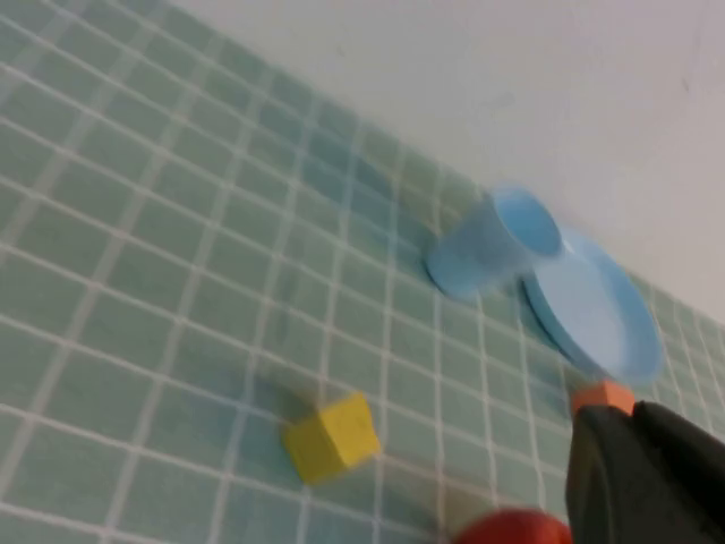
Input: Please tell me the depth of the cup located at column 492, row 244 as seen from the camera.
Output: roughly 51.6 centimeters
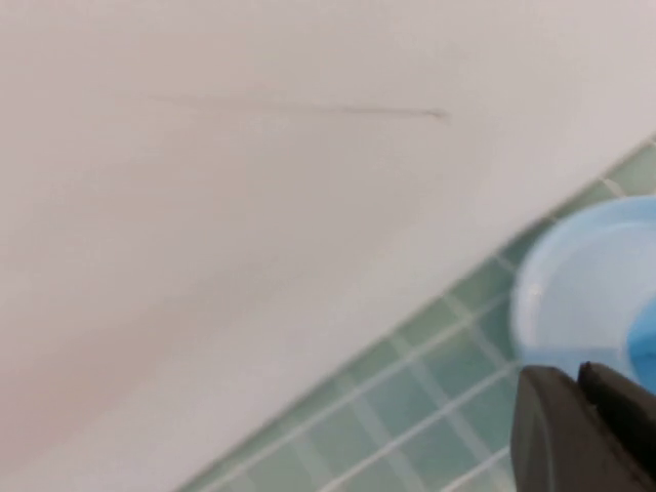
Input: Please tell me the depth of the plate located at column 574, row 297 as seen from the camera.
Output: roughly 43.0 centimeters
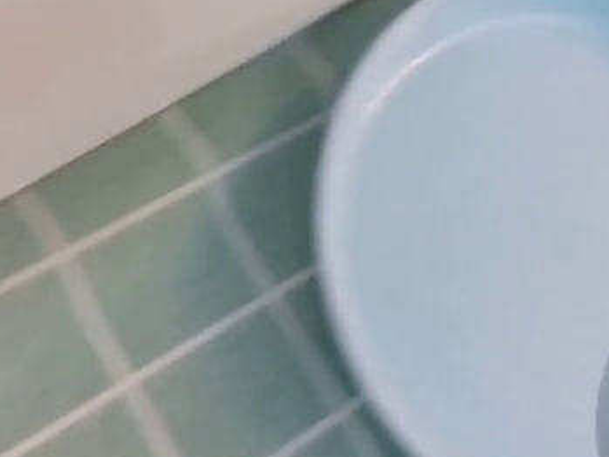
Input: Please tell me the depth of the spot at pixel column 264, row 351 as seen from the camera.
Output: roughly 32.9 centimeters
